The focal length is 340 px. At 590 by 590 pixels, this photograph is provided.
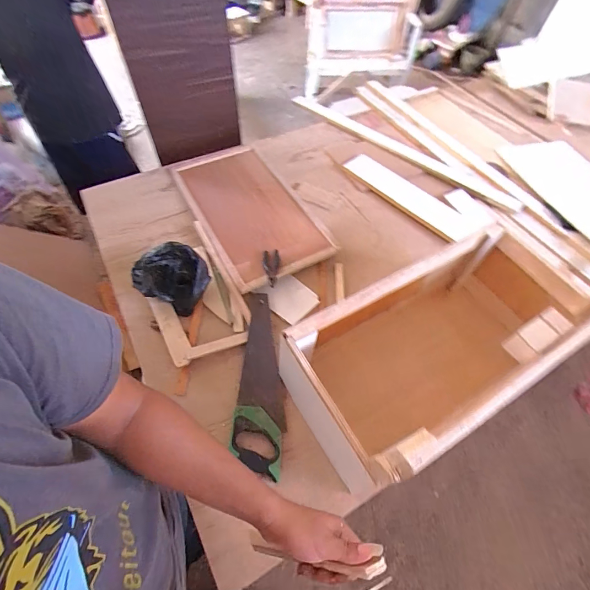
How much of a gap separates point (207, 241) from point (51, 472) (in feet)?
2.612

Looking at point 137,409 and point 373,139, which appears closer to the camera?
point 137,409

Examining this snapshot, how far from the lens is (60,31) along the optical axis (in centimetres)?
102.3

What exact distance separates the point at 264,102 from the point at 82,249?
4.929ft

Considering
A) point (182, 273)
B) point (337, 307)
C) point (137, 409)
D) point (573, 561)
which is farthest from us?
point (573, 561)

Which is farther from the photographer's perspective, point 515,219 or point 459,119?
point 459,119

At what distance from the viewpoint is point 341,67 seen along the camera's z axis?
229.6cm

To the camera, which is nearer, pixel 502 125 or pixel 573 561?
pixel 573 561

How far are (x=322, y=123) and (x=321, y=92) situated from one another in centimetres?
141.0

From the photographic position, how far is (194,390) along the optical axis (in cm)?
77.1

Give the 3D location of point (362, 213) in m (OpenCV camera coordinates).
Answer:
(0.223, -0.270, 1.116)

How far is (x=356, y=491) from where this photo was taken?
678 millimetres

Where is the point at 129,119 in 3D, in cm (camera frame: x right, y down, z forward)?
(-99.7, -105.3, 203.9)

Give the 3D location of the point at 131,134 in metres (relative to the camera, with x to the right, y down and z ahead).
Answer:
(-0.985, -0.968, 2.041)

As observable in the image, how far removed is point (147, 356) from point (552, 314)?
2.866 feet

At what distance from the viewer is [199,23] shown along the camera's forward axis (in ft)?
4.091

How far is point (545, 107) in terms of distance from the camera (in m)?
1.360

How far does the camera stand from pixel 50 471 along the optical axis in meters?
0.260

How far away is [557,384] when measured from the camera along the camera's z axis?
146.9cm

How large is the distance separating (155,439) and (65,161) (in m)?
1.315

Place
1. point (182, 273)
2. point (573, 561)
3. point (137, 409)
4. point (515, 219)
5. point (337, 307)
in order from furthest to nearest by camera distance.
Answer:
point (573, 561)
point (515, 219)
point (182, 273)
point (337, 307)
point (137, 409)

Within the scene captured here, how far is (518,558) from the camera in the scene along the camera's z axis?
120.9 centimetres

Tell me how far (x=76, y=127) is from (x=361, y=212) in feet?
3.479
